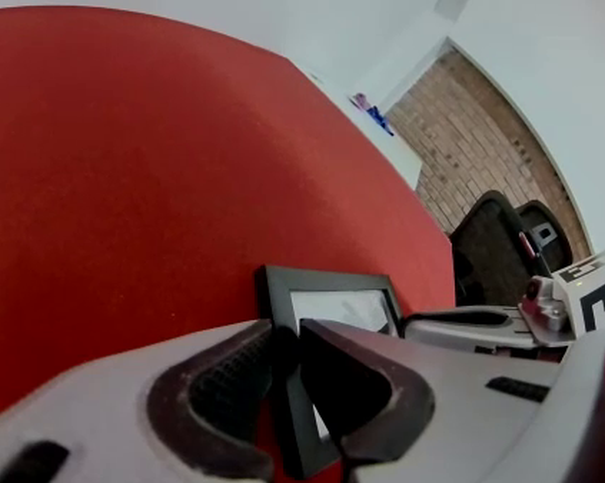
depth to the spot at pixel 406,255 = 32.0 cm
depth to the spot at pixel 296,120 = 31.9 cm
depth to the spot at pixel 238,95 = 24.8 cm
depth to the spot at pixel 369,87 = 115.5 cm
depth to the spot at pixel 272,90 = 33.1 cm
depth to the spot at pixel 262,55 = 43.7 cm
